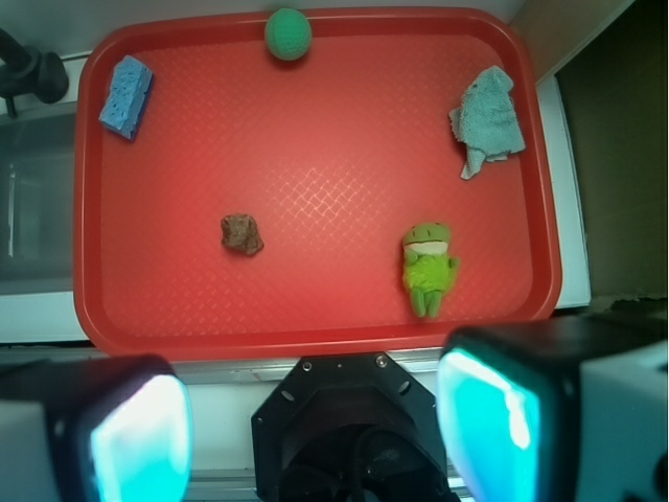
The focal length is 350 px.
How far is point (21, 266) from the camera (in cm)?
30.7
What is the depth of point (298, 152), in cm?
30.5
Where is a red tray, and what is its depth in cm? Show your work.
Pixel: (313, 334)
Endpoints: (75, 194), (546, 171)
Apparent size = sqrt((546 - 75)**2 + (194 - 171)**2) = 472 px
Physical size ~ 41.4 cm
Depth = focal length * physical size / apparent size = 350 * 41.4 / 472 = 30.7 cm
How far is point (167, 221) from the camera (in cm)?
29.8
